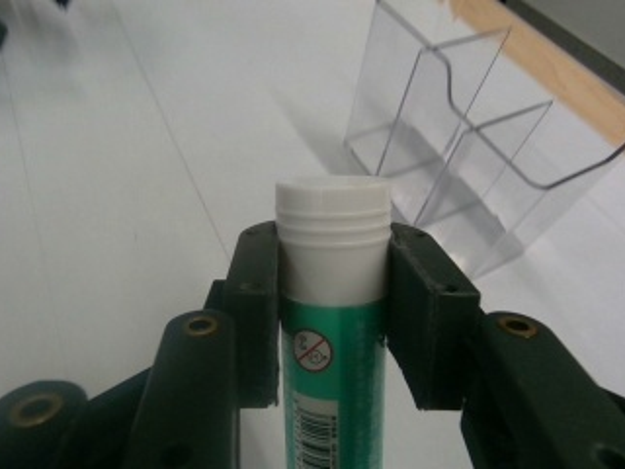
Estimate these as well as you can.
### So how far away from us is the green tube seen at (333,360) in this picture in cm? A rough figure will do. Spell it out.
nine centimetres

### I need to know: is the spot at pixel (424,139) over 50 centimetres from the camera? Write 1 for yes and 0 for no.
0

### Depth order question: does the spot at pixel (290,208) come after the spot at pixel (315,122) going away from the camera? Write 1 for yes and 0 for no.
0

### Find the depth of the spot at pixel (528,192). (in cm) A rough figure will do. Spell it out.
eighteen centimetres

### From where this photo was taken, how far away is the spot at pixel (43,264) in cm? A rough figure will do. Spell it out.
twenty-two centimetres

